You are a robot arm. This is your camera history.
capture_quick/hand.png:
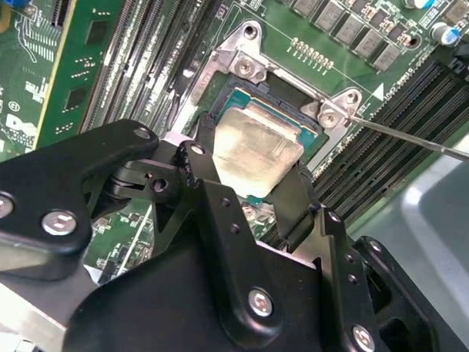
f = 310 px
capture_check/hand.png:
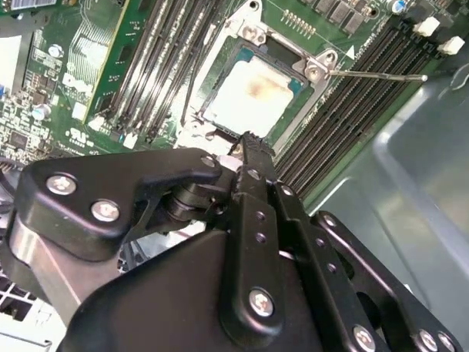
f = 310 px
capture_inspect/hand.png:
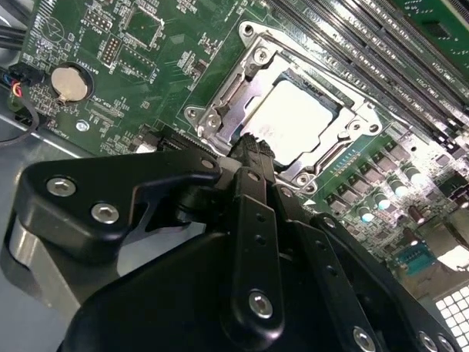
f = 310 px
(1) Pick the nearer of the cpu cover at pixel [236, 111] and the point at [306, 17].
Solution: the point at [306, 17]
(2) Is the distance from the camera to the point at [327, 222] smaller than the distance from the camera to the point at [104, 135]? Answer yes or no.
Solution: yes
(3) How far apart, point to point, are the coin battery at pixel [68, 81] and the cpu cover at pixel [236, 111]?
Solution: about 9.4 cm
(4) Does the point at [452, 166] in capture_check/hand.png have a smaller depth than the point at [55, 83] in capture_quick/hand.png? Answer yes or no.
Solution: no
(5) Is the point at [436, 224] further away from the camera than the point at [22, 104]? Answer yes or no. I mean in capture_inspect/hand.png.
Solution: yes
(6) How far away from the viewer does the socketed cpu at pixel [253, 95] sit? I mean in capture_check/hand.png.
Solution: about 19.3 cm
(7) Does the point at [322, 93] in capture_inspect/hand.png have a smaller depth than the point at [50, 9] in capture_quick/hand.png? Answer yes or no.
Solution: no
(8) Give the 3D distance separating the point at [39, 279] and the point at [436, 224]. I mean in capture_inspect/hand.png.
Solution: about 24.1 cm
